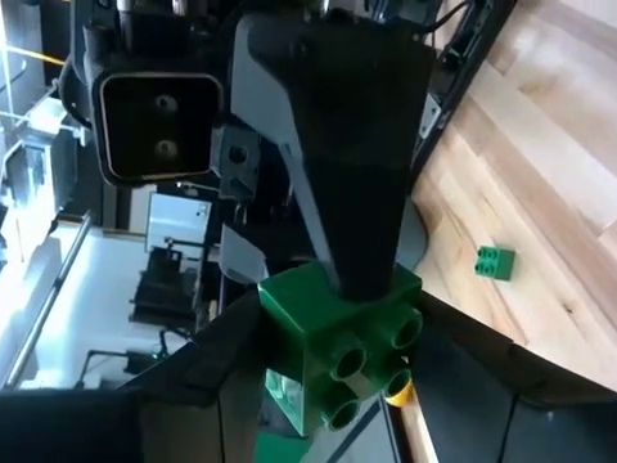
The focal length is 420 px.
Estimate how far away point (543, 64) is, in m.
0.435
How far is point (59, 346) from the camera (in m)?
4.536
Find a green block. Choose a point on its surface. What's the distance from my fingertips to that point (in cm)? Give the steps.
Where the fingertips would meet: pixel (340, 308), depth ≈ 11.0 cm
Green block: pixel (342, 338), depth ≈ 8.4 cm
Ahead = object depth - fingertip depth = 8.4 - 11.0 = -2.6 cm
Right of the fingertips ≈ -0.2 cm
Down from the fingertips ≈ 0.2 cm
Distance = √(ahead² + right² + down²) = √((-2.6)² + (-0.2)² + 0.2²) = 2.6 cm
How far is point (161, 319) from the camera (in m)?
4.569
